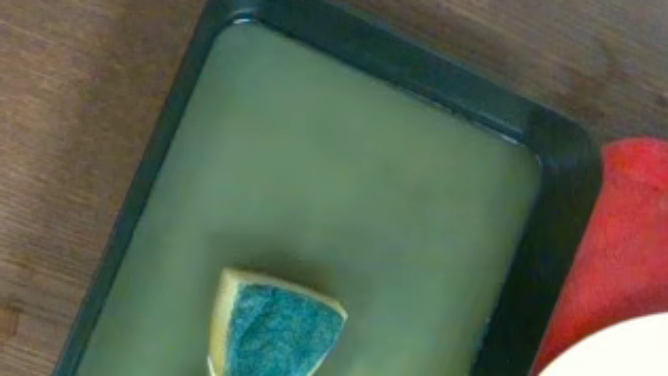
farther from lens, pixel <518, 272> or pixel <244, 332>	Pixel <518, 272>.
pixel <401, 190> z distance from camera	33.5 centimeters.
line length pixel <232, 141> to pixel <518, 272>	14.9 centimeters.
estimated 3D distance, pixel <590, 109> to pixel <244, 332>	21.3 centimeters.
distance from pixel <230, 83> to pixel <401, 190>	9.4 centimeters.
measured depth of pixel <230, 83>	31.7 centimeters.
pixel <590, 109> depth estimate	37.4 centimeters.
